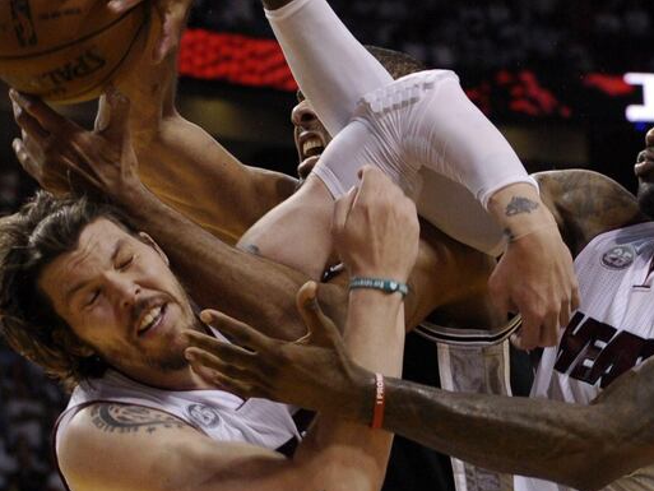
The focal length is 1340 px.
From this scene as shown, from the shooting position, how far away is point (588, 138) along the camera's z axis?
46.4ft

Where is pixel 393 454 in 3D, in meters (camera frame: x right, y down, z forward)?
(0.18, 0.57, 3.69)

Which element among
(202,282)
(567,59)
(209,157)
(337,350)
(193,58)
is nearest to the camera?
(337,350)

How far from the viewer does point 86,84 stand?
3009 millimetres

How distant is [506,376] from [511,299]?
0.67m

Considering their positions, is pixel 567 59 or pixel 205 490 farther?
pixel 567 59

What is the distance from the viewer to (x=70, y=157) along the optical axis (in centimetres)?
289

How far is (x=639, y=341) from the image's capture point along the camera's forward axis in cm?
304

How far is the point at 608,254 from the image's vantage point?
3.33m

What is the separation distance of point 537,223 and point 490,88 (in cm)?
1093

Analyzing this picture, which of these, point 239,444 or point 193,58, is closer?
point 239,444

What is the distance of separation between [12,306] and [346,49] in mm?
999

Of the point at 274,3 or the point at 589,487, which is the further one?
the point at 274,3

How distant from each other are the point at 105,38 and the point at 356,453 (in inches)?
43.0

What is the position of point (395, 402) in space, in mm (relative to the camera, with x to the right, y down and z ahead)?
(130, 296, 2536)

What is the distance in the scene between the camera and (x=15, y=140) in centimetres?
326

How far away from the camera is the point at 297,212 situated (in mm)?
3212

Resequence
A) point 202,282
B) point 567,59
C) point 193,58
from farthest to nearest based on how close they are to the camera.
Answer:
point 567,59 → point 193,58 → point 202,282

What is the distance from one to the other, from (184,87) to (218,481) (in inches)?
408

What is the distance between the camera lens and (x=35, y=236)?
289 centimetres

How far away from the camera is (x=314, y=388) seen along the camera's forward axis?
246 cm

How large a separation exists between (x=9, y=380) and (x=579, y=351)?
7.92 metres

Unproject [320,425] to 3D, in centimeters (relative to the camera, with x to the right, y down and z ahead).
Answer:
(-1, 34, 256)
